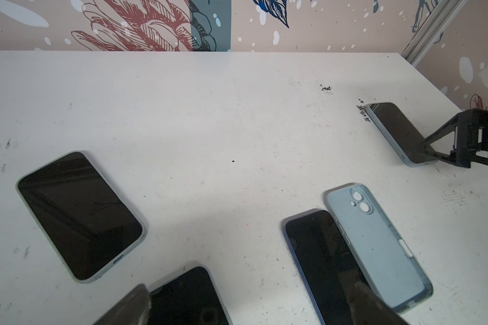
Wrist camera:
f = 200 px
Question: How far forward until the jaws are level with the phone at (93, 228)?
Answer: Close to 0.110 metres.

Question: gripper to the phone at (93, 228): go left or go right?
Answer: Left, judging by the image.

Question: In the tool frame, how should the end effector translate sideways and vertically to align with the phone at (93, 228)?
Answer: Shift 0.166 metres left and 0.057 metres down.

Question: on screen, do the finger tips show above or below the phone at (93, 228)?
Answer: In the 2D image, the finger tips are below the phone at (93, 228).

